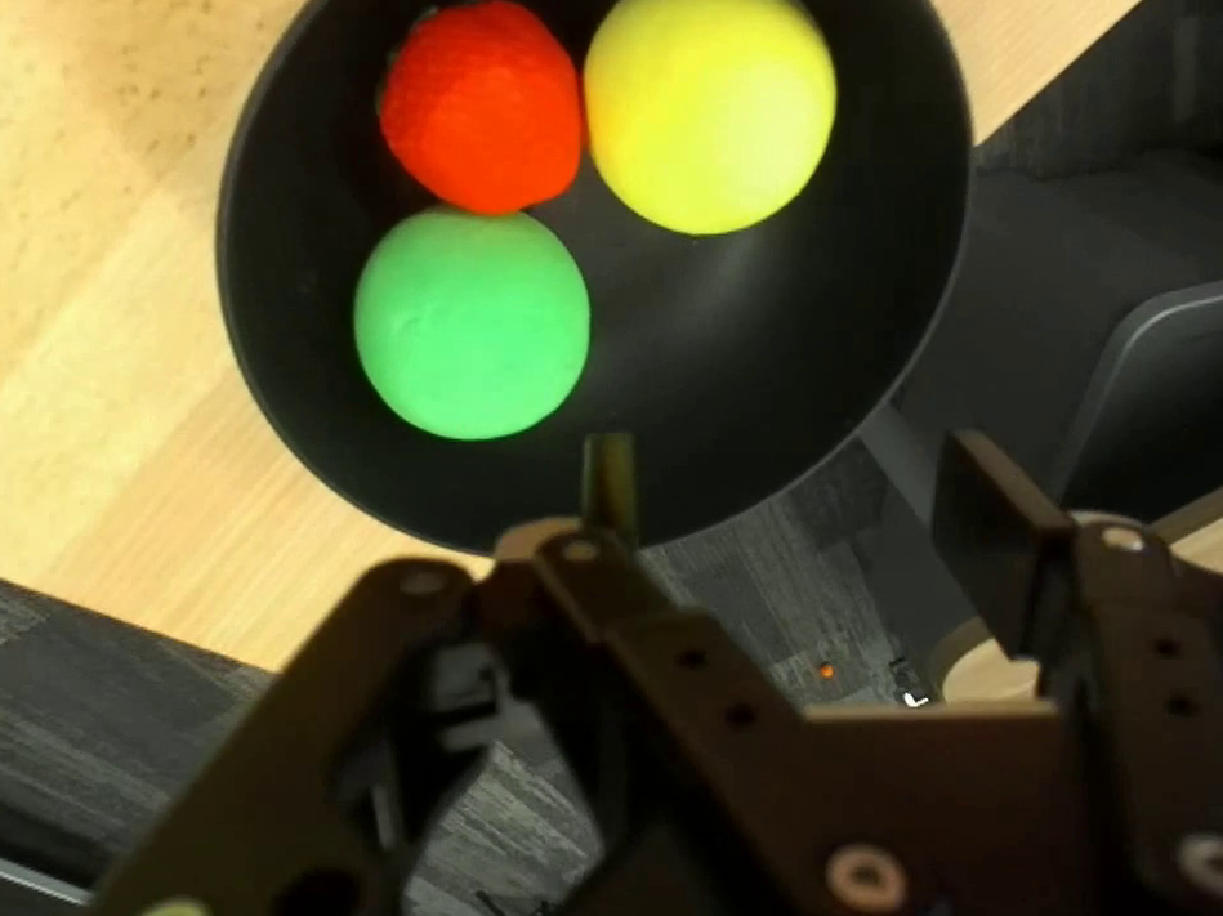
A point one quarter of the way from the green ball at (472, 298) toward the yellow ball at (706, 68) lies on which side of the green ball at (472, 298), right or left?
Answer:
right
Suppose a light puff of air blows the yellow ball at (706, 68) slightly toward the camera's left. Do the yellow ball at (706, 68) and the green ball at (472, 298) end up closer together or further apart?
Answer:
closer together
